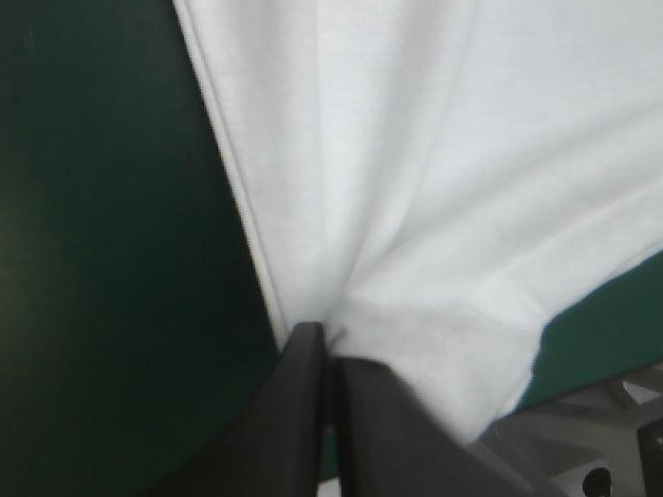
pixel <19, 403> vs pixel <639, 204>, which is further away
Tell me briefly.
Depth comparison of pixel <19, 403> and pixel <639, 204>: the farther is pixel <639, 204>.

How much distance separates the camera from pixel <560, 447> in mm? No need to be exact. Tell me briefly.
The camera is separated from pixel <560, 447> by 216 millimetres.

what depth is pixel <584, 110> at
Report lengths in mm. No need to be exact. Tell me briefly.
Seen from the camera, pixel <584, 110> lies at a depth of 194 millimetres.

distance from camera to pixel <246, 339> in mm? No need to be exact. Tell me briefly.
Looking through the camera, pixel <246, 339> is about 175 millimetres away.

